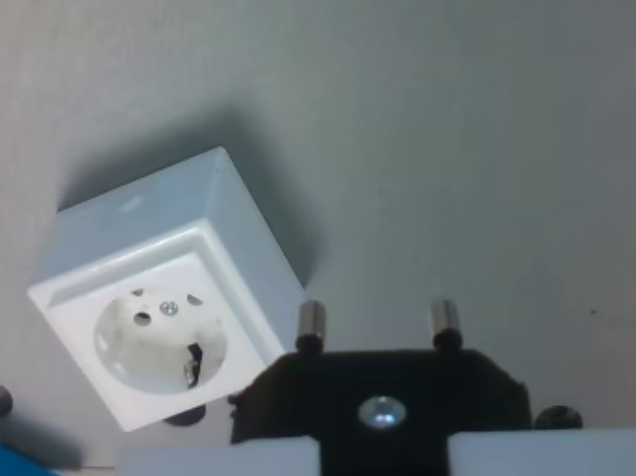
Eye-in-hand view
Tell me if the tilted white socket located at 169,291 would slide into a 6 cm opening without touching the sides.
[1] Yes [2] No
Answer: 2
For my depth test, please say which of the tilted white socket located at 169,291 and the black plug located at 381,393 is the farther object.
[1] the black plug [2] the tilted white socket
Answer: 2
